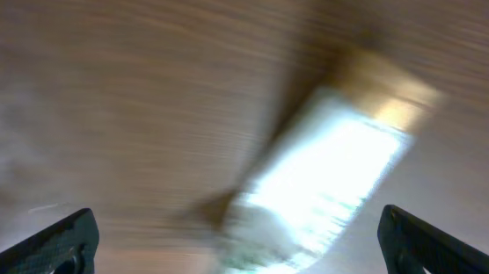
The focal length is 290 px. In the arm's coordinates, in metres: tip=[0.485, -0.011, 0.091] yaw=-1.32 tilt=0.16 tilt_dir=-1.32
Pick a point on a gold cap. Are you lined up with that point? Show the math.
Gold cap: at (386, 93)
Spot straight below the gripper: (215, 108)
Error right in the picture ≈ 0.082 m
Error up in the picture ≈ 0.023 m
Picture right, in the arm's axes = (cos(yaw), sin(yaw)) = (cos(-1.32), sin(-1.32)) = (0.248, -0.969)
Picture up, in the arm's axes = (-sin(yaw), cos(yaw)) = (0.969, 0.248)
Move = error right × picture right + error up × picture up = 0.082 × (0.248, -0.969) + 0.023 × (0.969, 0.248) = (0.043, -0.074) m
New position = tip + move = (0.485, -0.011) + (0.043, -0.074) = (0.528, -0.085) m
Distance to move = √(0.043² + (-0.074)²) = 0.086 m
Lined up (within 0.02 m)? 0.086 ≥ 0.02, so no
